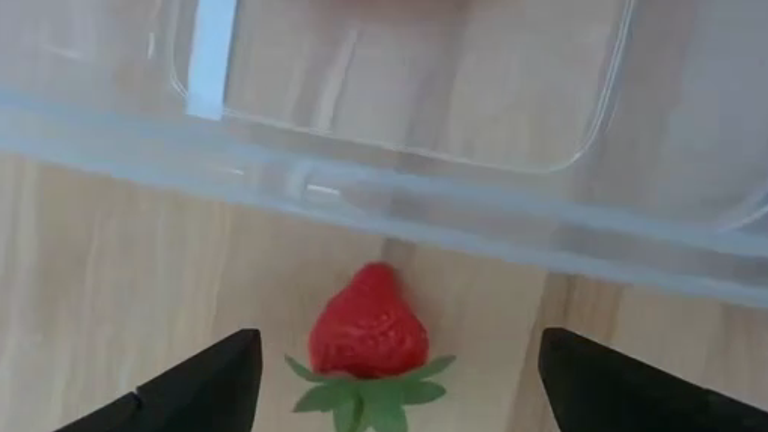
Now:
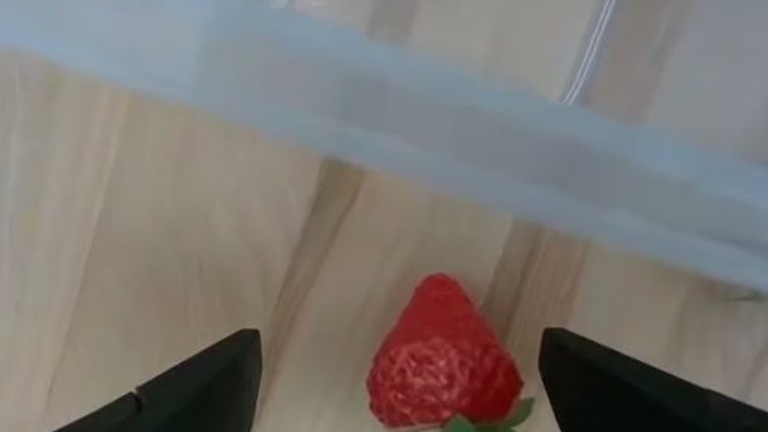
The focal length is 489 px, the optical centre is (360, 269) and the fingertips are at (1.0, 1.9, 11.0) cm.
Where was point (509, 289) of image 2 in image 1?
[557, 312]
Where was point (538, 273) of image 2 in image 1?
[579, 301]
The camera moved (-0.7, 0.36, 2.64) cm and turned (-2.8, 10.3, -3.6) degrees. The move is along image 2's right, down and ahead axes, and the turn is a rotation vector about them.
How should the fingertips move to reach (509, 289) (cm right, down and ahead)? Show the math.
Match in image 1: (557, 312)
Lens distortion: small
Corrected for the turn = (557, 312) rotated by (2.8, -10.3, 3.6) degrees = (458, 295)
Parallax in x = 458 - 509 = -51 px
Pixels from centre = 458 - 360 = 98 px
Depth = (focal length * move right - pixels from centre * move ahead) / parallax = (489 * (-0.7) - 98 * 2.64) / (-51) = (-342.3 - 258.72) / (-51) = -601.02 / (-51) = 11.8 cm
Right of the camera = (x - centre x) * depth / focal length = (509 - 360) * 11.8 / 489 = 3.6 cm
Down from the camera = (y - centre y) * depth / focal length = (289 - 269) * 11.8 / 489 = 0.5 cm
From the fingertips = (right, down, depth) - fingertips = (3.6, 0.5, 11.8) - (1.0, 1.9, 11.0) = (2.6, -1.4, 0.8) cm
Is that point where the fingertips would close? maybe
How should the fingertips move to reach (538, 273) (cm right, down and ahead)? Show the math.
Match in image 1: (579, 301)
Lens distortion: small
Corrected for the turn = (579, 301) rotated by (2.8, -10.3, 3.6) degrees = (478, 286)
Parallax in x = 478 - 538 = -60 px
Pixels from centre = 478 - 360 = 118 px
Depth = (focal length * move right - pixels from centre * move ahead) / parallax = (489 * (-0.7) - 118 * 2.64) / (-60) = (-342.3 - 311.52) / (-60) = -653.82 / (-60) = 10.9 cm
Right of the camera = (x - centre x) * depth / focal length = (538 - 360) * 10.9 / 489 = 4.0 cm
Down from the camera = (y - centre y) * depth / focal length = (273 - 269) * 10.9 / 489 = 0.1 cm
From the fingertips = (right, down, depth) - fingertips = (4.0, 0.1, 10.9) - (1.0, 1.9, 11.0) = (3.0, -1.8, -0.1) cm
Is that point where the fingertips would close? maybe
